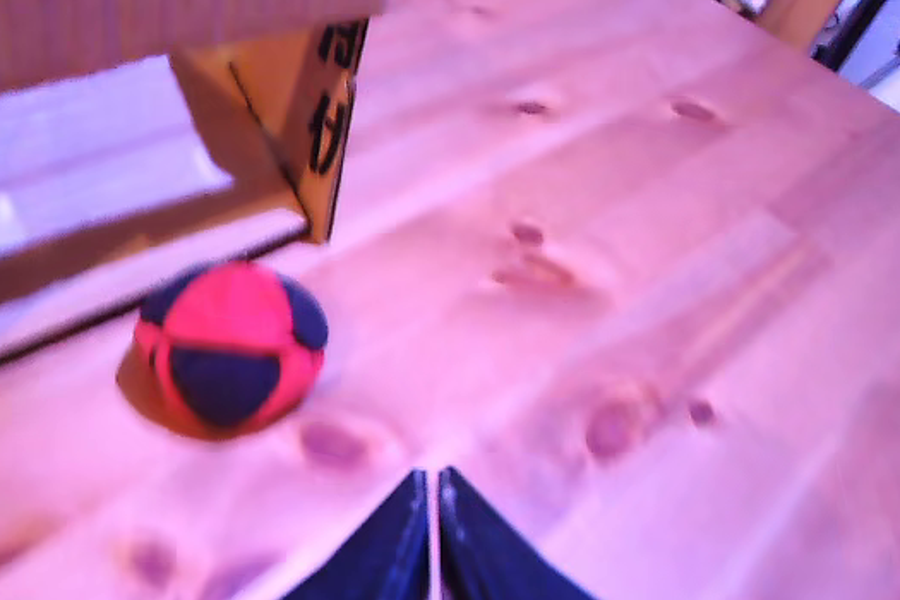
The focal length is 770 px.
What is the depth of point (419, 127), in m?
0.40
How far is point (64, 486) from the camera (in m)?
0.24
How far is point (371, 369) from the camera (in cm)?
29.0
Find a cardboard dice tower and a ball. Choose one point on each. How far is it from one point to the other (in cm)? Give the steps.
Cardboard dice tower: at (105, 91), depth ≈ 29.1 cm
Ball: at (230, 336), depth ≈ 24.6 cm
Difference across the image ≈ 10.7 cm
Depth difference = 29.1 − 24.6 = 4.5 cm
Straight-line distance = √(difference across the image² + depth difference²) = √(10.7² + 4.5²) = 11.6 cm
